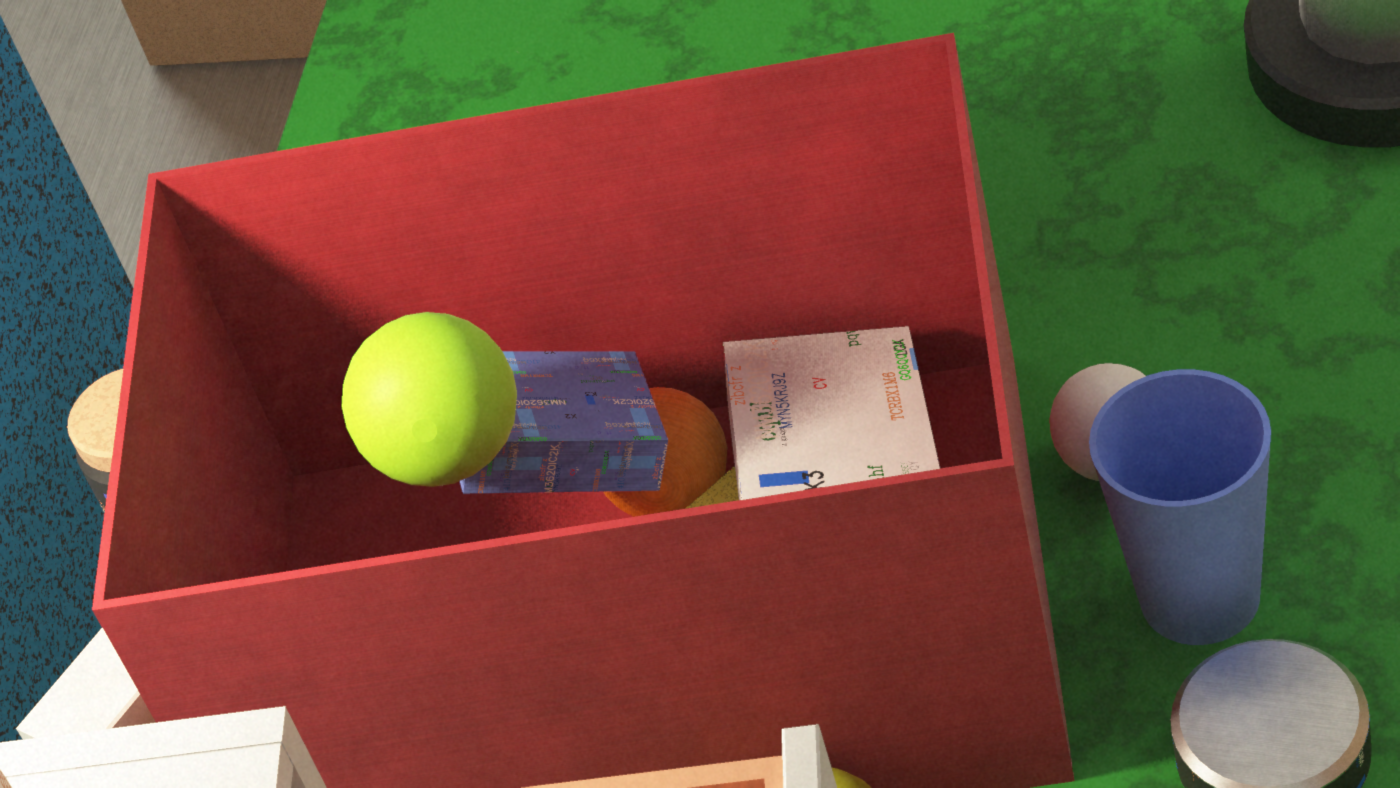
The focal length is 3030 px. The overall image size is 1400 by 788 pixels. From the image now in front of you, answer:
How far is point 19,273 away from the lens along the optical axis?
192.5cm

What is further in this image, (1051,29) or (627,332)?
(1051,29)

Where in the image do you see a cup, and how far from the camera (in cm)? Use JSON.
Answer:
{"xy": [1183, 459], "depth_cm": 138.2}

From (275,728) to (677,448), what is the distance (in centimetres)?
48.6

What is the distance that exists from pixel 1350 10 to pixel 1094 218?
0.549 ft

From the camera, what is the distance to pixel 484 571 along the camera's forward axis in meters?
1.23

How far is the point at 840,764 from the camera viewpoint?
133.8cm

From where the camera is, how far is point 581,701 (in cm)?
129.8

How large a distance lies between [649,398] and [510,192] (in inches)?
4.61

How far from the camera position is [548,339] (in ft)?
4.93

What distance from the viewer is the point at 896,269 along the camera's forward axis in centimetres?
147.5

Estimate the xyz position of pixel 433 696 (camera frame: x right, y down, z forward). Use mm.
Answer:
(-113, 129, 1292)

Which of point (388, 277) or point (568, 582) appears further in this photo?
point (388, 277)

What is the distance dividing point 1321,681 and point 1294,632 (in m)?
0.07

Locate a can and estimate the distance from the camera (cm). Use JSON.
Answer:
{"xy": [1271, 720], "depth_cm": 131.3}

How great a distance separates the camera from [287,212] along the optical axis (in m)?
1.43

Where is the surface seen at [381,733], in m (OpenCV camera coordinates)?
(-0.138, 0.147, 1.310)

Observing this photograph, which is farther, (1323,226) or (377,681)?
(1323,226)

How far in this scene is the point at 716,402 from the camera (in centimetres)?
154.1
